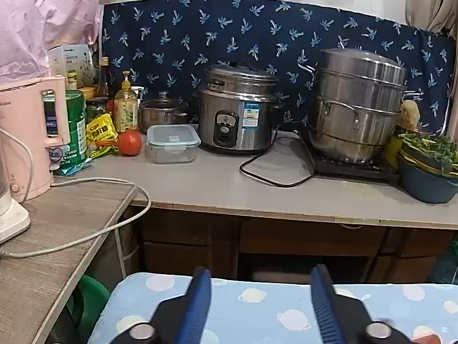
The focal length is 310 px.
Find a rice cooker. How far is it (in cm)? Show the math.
Position in the image: (237, 110)
Edge pixels: (232, 151), (241, 68)
Apparent size = sqrt((241 - 232)^2 + (151 - 68)^2) = 83 px
Actual size: about 24.8 cm
Distance = focal length * actual size / apparent size = 310 * 24.8 / 83 = 92.6 cm
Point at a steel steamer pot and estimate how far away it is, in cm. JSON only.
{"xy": [358, 105], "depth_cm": 76.5}
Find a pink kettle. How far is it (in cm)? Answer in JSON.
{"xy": [29, 135], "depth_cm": 47.9}
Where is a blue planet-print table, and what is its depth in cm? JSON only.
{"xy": [249, 308], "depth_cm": 44.6}
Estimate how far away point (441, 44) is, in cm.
98.9
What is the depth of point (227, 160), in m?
0.893
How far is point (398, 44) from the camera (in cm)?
102.5
